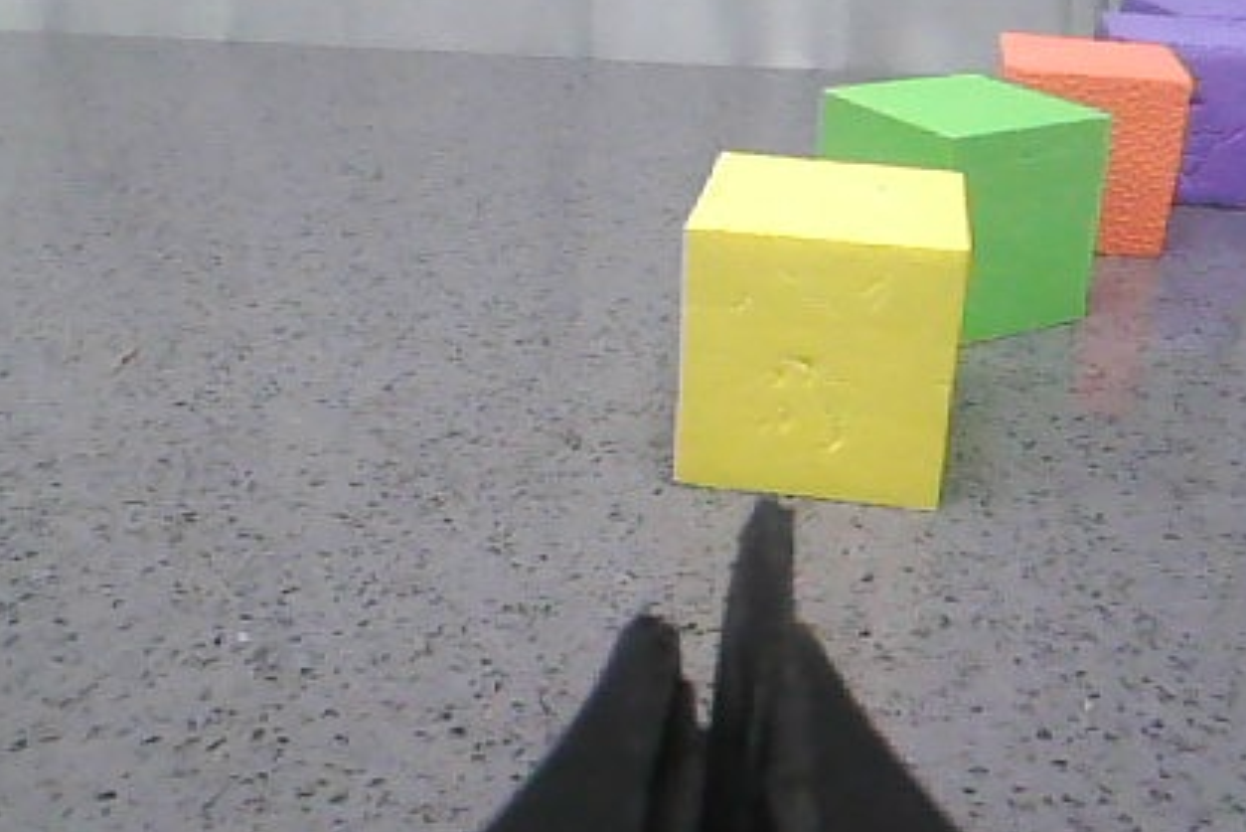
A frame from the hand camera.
The width across the block near (827, 266) works out to 6 cm.
Looking at the block near (827, 266) and the orange cube, what sits nearer the lens is the block.
Straight-line distance, the orange cube near (1137, 84) to the block near (827, 266): 21 cm.
